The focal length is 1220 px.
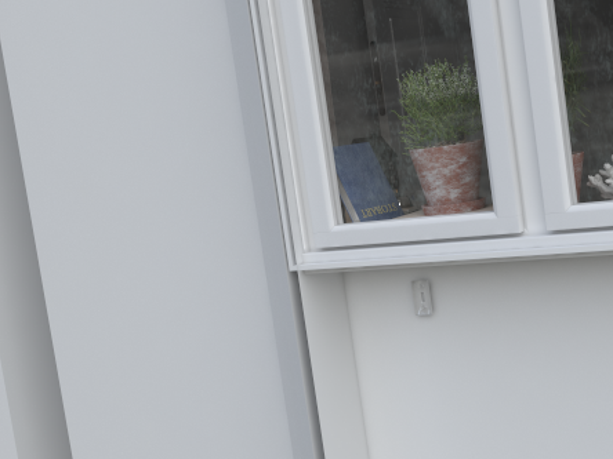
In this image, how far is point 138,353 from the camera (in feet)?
10.1

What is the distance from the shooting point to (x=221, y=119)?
2818 millimetres

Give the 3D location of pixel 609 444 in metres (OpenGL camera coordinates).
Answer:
(0.61, -0.43, -2.42)

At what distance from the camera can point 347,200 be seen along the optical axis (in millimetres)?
2533

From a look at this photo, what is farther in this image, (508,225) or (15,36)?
(15,36)

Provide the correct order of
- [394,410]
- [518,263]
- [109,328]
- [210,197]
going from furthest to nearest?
[109,328]
[210,197]
[394,410]
[518,263]

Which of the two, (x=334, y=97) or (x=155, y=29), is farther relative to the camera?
(x=155, y=29)

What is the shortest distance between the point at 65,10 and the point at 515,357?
4.56 ft

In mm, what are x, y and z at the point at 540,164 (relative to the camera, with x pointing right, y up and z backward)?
(436, 121, -2266)

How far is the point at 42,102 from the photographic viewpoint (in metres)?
3.11

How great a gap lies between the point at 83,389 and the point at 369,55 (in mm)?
1270

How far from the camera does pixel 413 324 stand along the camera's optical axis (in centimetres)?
262

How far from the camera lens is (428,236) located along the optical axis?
2.42m

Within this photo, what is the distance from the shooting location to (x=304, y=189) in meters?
2.58

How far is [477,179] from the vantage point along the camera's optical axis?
2366 millimetres

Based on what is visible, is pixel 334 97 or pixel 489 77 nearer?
pixel 489 77

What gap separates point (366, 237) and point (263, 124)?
0.40 metres

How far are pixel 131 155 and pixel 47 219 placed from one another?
339 mm

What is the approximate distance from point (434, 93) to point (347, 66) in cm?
20

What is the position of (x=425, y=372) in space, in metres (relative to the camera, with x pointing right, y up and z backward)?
(0.26, -0.31, -2.63)

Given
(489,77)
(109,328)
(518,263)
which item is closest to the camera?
(489,77)

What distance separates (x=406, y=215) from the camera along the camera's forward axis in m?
2.46

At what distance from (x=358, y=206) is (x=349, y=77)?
0.86 feet
